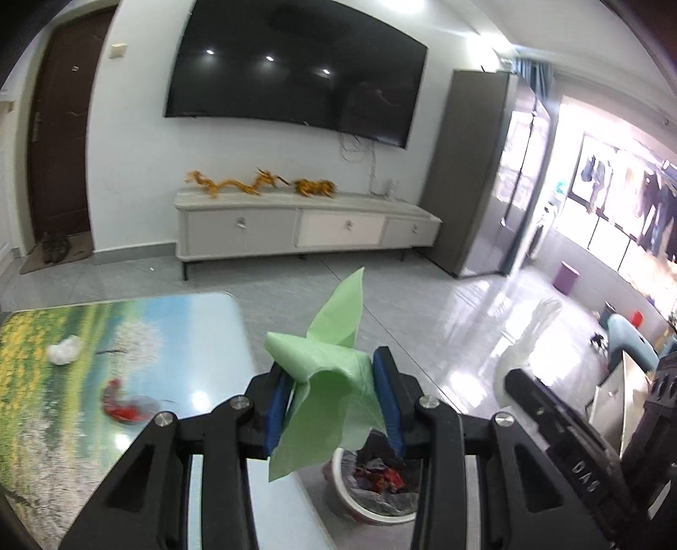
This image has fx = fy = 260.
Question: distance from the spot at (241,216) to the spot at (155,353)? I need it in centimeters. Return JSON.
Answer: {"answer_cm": 98.9}

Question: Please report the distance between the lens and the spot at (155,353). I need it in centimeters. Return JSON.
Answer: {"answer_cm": 30.4}

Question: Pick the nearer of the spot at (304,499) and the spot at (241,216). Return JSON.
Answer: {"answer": "spot at (304,499)"}

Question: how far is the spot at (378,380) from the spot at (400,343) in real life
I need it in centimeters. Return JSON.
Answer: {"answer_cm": 111.9}

